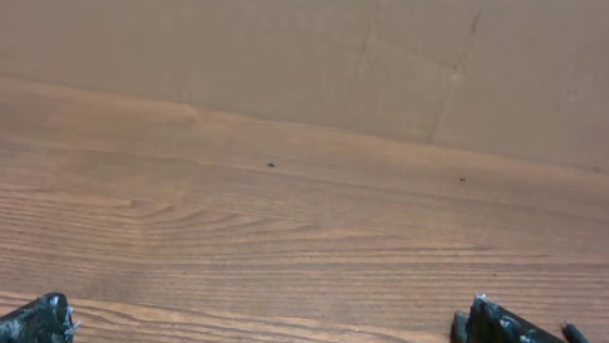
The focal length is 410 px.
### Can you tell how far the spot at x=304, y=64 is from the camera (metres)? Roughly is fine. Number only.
0.59

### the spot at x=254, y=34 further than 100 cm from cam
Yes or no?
no

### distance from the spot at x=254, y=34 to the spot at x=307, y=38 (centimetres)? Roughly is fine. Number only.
7

